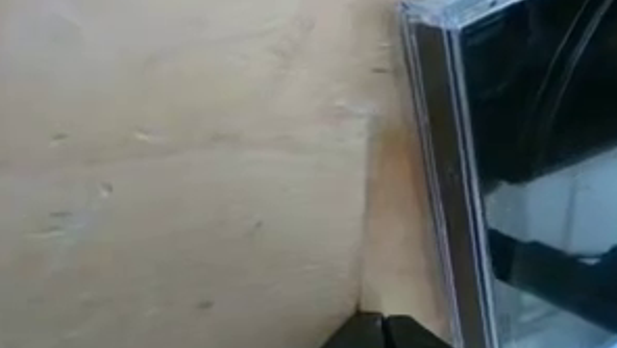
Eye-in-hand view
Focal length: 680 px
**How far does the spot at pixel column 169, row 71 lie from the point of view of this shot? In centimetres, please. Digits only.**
7.7

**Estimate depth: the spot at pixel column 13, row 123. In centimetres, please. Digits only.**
6.9

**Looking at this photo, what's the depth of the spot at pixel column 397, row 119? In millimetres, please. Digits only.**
97

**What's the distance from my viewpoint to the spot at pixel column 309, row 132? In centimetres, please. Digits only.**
9.0

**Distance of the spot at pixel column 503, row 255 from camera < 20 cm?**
Yes

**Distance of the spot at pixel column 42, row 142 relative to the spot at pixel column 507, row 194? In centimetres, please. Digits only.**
7.4

